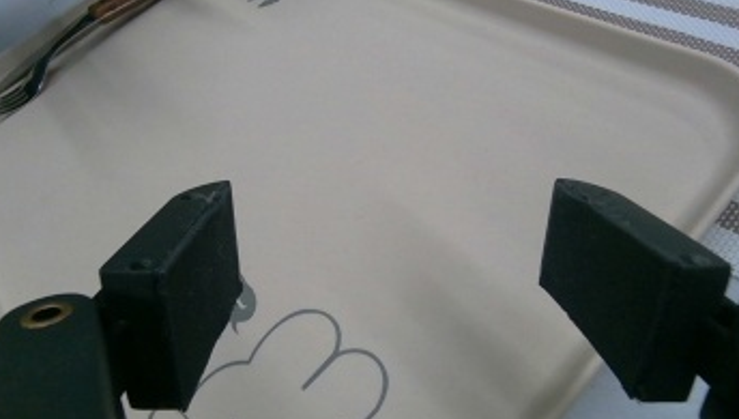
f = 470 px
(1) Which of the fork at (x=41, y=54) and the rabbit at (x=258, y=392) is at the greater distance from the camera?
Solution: the fork
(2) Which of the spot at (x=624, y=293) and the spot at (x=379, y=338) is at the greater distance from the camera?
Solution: the spot at (x=379, y=338)
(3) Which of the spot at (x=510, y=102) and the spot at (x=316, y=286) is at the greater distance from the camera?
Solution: the spot at (x=510, y=102)
